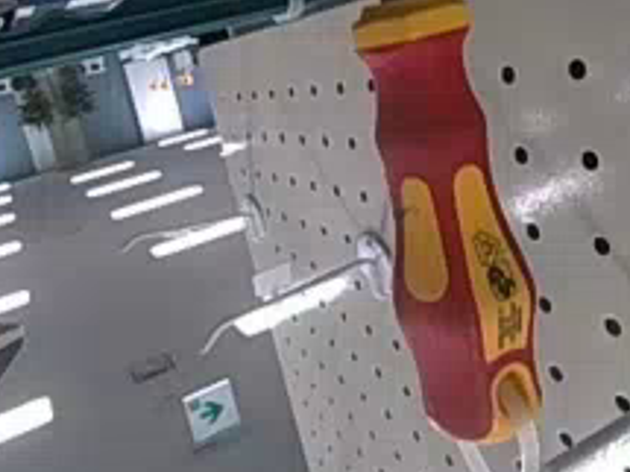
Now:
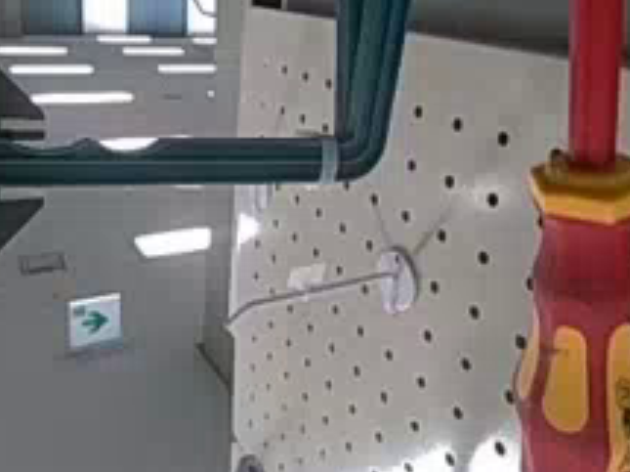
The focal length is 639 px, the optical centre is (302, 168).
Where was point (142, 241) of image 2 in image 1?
[238, 322]
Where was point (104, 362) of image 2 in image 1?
[231, 449]
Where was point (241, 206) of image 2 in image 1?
[251, 244]
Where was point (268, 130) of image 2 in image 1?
[245, 160]
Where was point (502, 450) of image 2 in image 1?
hidden
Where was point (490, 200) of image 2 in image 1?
hidden
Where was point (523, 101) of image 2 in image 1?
hidden
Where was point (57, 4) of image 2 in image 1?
[115, 123]
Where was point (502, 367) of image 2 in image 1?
hidden
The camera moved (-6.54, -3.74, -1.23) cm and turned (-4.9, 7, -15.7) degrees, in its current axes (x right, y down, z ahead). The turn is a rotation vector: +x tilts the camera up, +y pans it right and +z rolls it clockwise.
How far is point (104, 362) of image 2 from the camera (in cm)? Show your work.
In image 1: (231, 449)
Lens distortion: small
Corrected for the turn = (231, 449) rotated by (4.9, -7, 15.7) degrees = (88, 354)
Shift in x = 88 - 104 = -16 px
Pixels from centre = 88 - 302 = -214 px
Depth = (focal length * move right - pixels from centre * move ahead) / shift = (639 * (-6.54) - (-214) * (-1.23)) / (-16) = (-4179.06 - 263.22) / (-16) = -4442.28 / (-16) = 277.6 cm
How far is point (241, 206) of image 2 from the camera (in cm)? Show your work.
In image 1: (251, 244)
Lens distortion: small
Corrected for the turn = (251, 244) rotated by (4.9, -7, 15.7) degrees = (161, 163)
Shift in x = 161 - 241 = -80 px
Pixels from centre = 161 - 302 = -141 px
Depth = (focal length * move right - pixels from centre * move ahead) / shift = (639 * (-6.54) - (-141) * (-1.23)) / (-80) = (-4179.06 - 173.43) / (-80) = -4352.49 / (-80) = 54.4 cm
